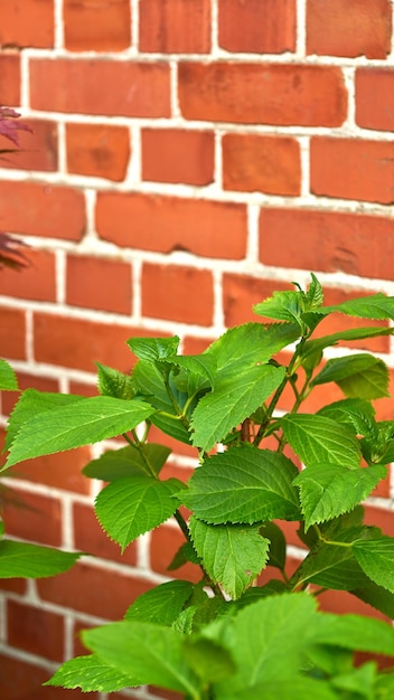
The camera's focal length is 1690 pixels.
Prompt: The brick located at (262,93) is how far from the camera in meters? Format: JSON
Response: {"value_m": 2.17}

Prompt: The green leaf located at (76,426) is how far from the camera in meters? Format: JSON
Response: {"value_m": 1.52}

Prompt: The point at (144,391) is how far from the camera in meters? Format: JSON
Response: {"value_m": 1.63}

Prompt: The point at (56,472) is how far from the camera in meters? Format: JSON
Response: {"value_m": 2.50}

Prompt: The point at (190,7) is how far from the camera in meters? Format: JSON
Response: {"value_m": 2.22}

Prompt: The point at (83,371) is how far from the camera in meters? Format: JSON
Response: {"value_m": 2.43}

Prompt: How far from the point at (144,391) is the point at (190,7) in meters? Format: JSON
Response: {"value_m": 0.77}

